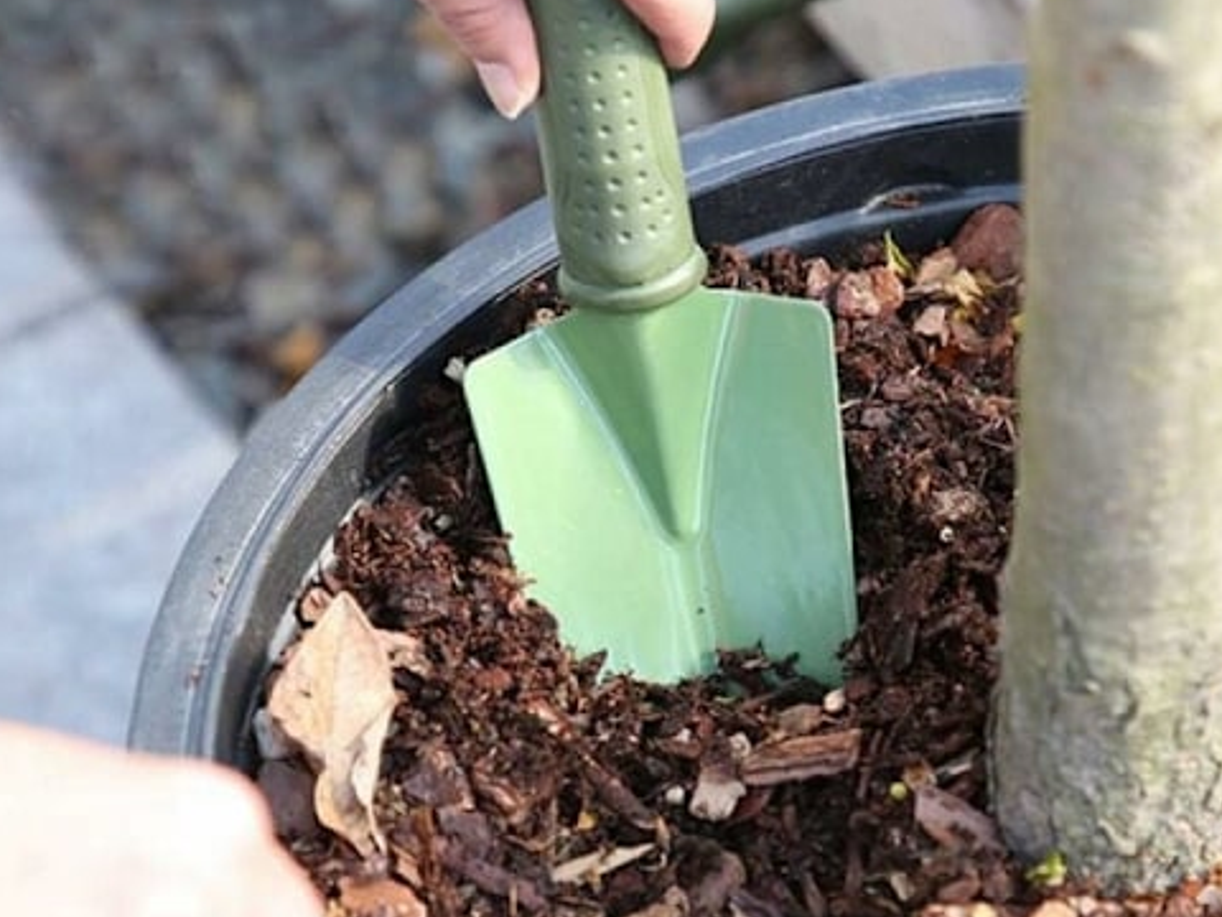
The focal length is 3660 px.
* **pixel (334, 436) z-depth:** 0.838 m
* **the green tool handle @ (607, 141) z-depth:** 0.814 m
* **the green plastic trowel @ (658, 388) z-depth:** 0.870 m
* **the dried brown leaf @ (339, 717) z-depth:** 0.802 m
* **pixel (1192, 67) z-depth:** 0.628 m
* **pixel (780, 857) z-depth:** 0.797 m
